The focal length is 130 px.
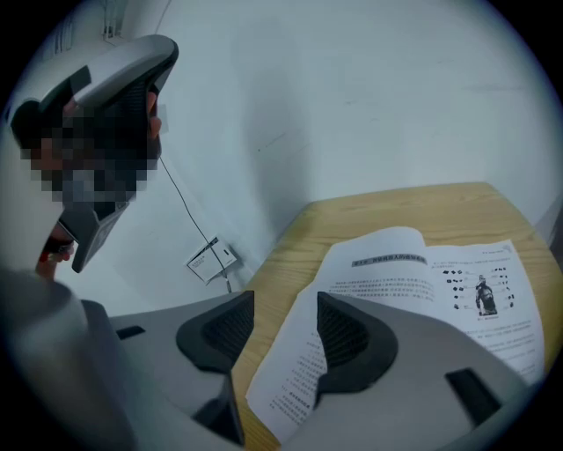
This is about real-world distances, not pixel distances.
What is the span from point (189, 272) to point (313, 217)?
905 millimetres

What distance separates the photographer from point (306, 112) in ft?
1.033

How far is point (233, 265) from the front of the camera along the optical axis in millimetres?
965

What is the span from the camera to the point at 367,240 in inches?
9.05

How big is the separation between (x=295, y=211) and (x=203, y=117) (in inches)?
24.32

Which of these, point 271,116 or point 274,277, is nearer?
point 274,277

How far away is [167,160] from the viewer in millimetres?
693

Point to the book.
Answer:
[413, 282]

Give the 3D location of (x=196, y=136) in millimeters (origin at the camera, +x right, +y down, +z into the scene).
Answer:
(-455, -470, 556)

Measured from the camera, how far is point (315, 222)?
14.63 inches

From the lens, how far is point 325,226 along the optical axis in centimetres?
33.3

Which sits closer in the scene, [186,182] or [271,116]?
[271,116]

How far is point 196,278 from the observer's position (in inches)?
31.83

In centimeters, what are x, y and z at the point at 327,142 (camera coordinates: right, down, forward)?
(13.3, -24.3, 34.4)

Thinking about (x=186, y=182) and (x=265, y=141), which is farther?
(x=186, y=182)

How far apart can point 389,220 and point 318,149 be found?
28.4cm

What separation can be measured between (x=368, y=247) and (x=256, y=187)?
0.497 metres

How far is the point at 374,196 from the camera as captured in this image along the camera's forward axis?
1.112 ft
